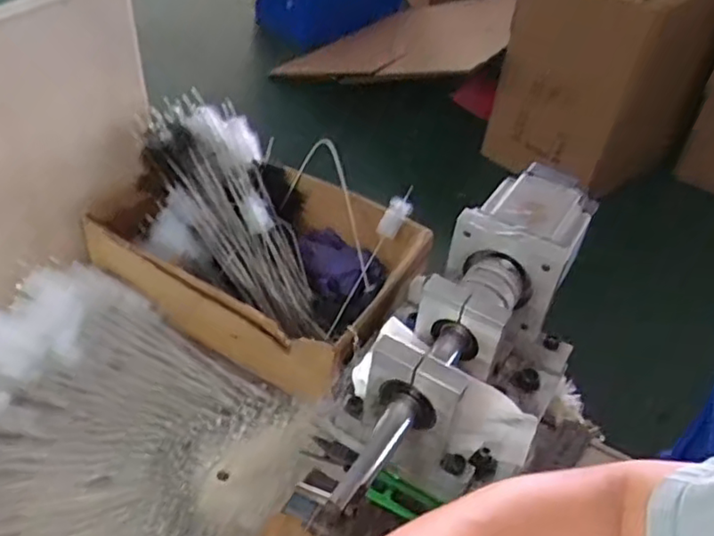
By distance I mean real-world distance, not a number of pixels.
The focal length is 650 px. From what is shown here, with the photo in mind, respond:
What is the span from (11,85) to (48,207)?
0.11m

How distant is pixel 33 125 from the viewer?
0.56m

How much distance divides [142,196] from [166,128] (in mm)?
71

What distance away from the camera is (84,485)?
0.48 metres

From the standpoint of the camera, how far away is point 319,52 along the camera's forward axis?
2.47m

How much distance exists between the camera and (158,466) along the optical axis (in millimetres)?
510

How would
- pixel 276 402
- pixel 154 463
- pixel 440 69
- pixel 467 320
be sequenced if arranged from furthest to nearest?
pixel 440 69
pixel 276 402
pixel 154 463
pixel 467 320

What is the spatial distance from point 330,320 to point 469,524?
0.33m

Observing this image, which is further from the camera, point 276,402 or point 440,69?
point 440,69

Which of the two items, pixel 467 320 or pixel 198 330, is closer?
pixel 467 320

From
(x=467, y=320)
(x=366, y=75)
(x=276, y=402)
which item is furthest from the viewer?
(x=366, y=75)

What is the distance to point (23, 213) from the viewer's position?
0.56 meters

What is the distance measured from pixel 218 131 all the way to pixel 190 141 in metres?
0.03

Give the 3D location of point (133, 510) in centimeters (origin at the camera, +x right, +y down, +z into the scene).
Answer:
(-16.5, 17.9, 48.1)

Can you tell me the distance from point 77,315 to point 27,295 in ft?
0.15

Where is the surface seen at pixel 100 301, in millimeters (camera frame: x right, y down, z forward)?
(-223, 29, 567)

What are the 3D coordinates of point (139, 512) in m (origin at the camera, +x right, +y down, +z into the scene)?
(-0.161, 0.180, 0.481)

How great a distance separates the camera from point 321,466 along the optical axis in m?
0.49

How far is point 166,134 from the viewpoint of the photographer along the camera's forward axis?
63.3cm

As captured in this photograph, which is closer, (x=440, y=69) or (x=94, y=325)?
(x=94, y=325)

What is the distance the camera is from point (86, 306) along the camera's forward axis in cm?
55.8

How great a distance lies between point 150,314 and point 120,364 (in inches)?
2.95

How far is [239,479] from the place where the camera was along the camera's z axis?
0.53 meters
